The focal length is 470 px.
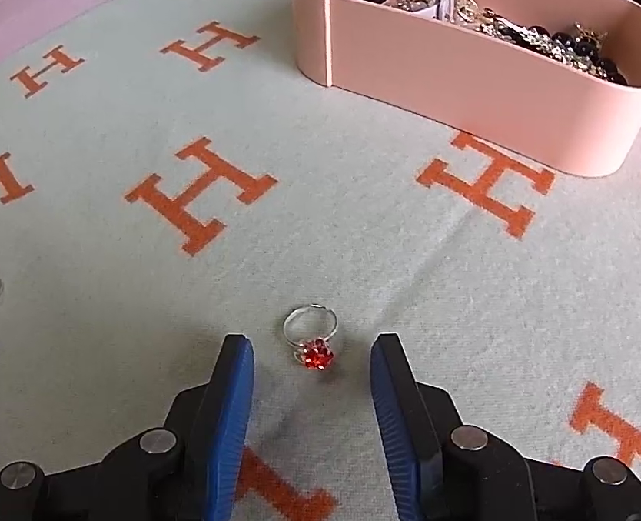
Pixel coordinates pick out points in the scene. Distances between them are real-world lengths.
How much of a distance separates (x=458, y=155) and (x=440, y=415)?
0.400 feet

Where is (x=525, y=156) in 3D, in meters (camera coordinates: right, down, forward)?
(0.086, -0.043, 0.181)

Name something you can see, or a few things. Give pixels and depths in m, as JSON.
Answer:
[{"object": "bed blanket", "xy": [365, 232], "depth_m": 0.159}]

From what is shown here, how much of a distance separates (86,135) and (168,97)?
0.147 ft

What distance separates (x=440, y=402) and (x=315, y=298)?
0.199 ft

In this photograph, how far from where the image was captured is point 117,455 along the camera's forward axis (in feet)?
0.24

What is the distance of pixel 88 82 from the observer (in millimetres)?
228

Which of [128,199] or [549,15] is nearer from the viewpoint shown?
[128,199]

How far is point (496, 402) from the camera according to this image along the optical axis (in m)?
0.12

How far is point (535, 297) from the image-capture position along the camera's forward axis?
0.465ft

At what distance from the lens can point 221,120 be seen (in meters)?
0.20

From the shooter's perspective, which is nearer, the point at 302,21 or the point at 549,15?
the point at 302,21

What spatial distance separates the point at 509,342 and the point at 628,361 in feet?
0.14

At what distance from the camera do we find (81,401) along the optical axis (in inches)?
4.88

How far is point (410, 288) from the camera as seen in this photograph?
5.72 inches

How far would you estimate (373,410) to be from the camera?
0.12 meters

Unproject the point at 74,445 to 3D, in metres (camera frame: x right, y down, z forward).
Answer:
(-0.070, 0.055, 0.116)

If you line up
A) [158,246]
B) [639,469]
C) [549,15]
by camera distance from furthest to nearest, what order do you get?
1. [549,15]
2. [158,246]
3. [639,469]
